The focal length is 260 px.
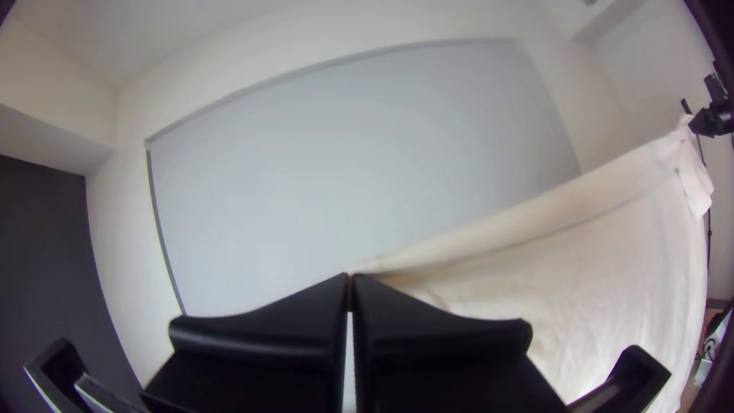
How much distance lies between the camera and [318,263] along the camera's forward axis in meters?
0.876

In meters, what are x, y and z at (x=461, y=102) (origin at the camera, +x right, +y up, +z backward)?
(0.436, 0.420, -0.894)

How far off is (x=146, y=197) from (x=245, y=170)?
53.1cm

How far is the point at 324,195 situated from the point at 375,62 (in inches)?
22.24

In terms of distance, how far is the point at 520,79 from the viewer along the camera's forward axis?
0.891 metres

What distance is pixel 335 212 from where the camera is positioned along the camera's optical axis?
0.887 m

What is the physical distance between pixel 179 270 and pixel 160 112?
2.407 ft

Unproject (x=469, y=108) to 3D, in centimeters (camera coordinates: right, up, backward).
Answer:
(46.6, 39.7, -89.1)

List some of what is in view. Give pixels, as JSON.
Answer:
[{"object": "t-shirt", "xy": [596, 261]}]

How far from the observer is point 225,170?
0.917 meters

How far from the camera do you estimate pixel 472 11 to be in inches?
36.22

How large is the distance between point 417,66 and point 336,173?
0.544 m

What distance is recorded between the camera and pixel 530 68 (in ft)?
2.928

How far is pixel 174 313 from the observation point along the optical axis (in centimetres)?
88.4

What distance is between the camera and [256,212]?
0.900 meters
